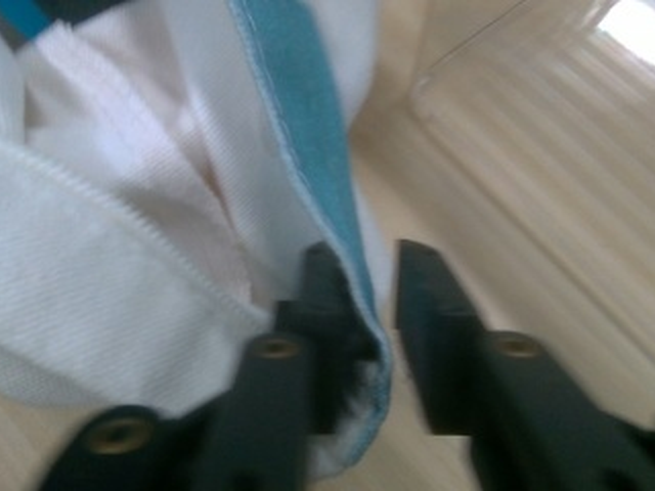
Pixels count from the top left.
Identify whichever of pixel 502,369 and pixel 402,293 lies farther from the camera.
pixel 402,293
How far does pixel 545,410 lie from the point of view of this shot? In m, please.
about 0.055 m
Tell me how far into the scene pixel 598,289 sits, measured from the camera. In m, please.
about 0.139 m
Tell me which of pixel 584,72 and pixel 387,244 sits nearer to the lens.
pixel 387,244
